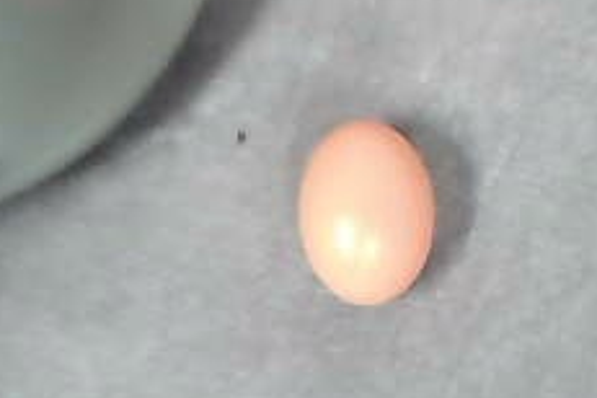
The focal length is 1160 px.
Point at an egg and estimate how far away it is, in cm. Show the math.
Position in the image: (370, 210)
Opposite edges: (366, 120), (366, 303)
Size in pixels = 303 - 120 = 183 px
Physical size ≈ 5.7 cm
Distance = focal length × physical size / size in pixels = 1160 × 5.7 / 183 = 36.1 cm
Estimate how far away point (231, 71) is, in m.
0.42
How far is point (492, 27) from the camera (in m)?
0.40
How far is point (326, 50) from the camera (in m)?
0.41
